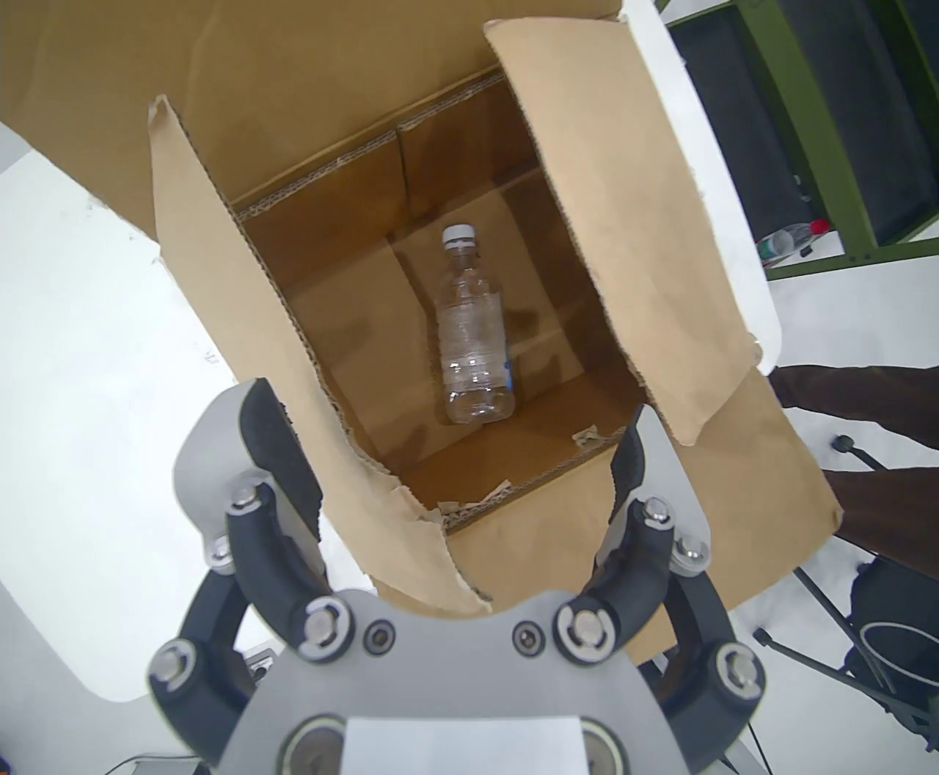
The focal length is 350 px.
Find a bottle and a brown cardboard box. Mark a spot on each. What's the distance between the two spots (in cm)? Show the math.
Bottle: at (471, 329), depth ~ 32.2 cm
Brown cardboard box: at (343, 184), depth ~ 23.3 cm
Gap in the image plane ~ 12.4 cm
Depth gap = 32.2 - 23.3 = 8.9 cm
Total distance = sqrt(gap in the image plane**2 + depth gap**2) = sqrt(12.4**2 + 8.9**2) = 15.3 cm
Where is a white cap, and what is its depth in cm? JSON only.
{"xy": [461, 233], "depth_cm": 30.8}
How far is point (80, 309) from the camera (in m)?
0.333
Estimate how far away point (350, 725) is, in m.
0.046
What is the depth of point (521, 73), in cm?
15.0
